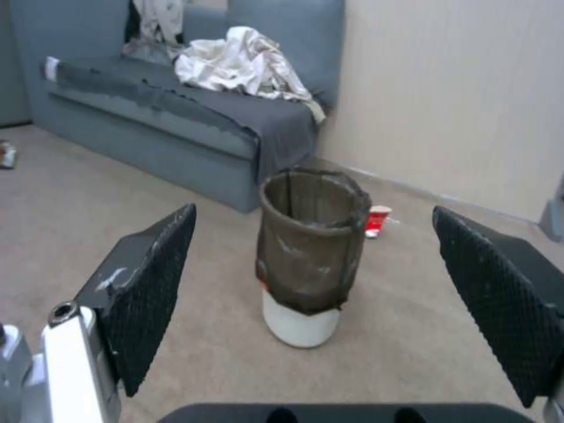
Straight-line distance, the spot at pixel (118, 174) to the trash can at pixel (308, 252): 101.7 cm.
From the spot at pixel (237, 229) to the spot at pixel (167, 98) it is 47.7 cm.
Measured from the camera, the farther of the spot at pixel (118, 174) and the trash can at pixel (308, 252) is the spot at pixel (118, 174).
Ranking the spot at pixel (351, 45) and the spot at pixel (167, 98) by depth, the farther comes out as the spot at pixel (351, 45).
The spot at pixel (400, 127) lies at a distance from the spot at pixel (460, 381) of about 108.6 cm.
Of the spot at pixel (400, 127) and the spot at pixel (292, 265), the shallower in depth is the spot at pixel (292, 265).
